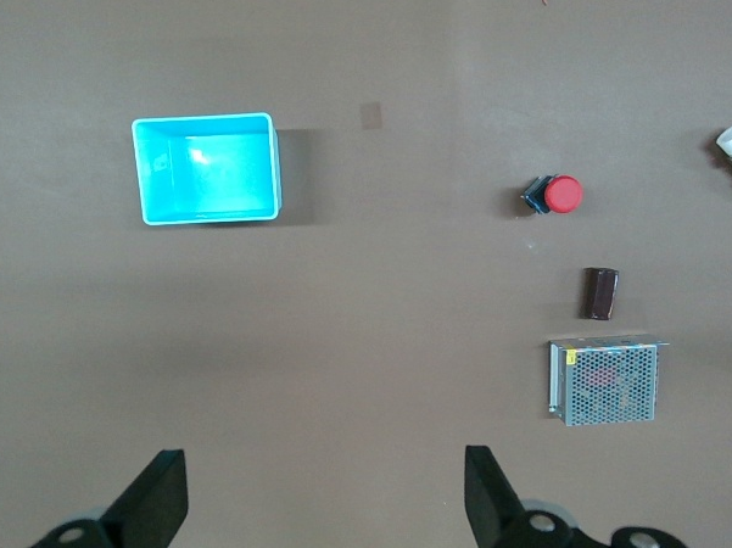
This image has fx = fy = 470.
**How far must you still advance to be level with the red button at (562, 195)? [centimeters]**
33.3 cm

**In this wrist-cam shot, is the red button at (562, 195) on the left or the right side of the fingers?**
Right

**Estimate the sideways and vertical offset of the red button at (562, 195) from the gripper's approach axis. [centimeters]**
22.0 cm to the right / 12.1 cm up

